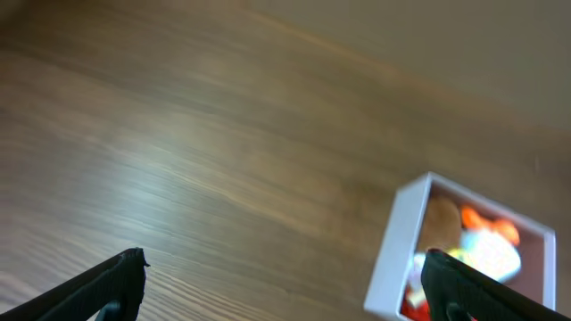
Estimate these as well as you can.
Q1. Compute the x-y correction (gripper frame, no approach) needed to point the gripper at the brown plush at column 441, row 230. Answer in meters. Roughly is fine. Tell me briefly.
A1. The gripper should go 0.20 meters right and 0.17 meters down.

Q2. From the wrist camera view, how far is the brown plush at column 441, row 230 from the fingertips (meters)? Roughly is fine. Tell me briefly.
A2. Estimated at 0.35 meters.

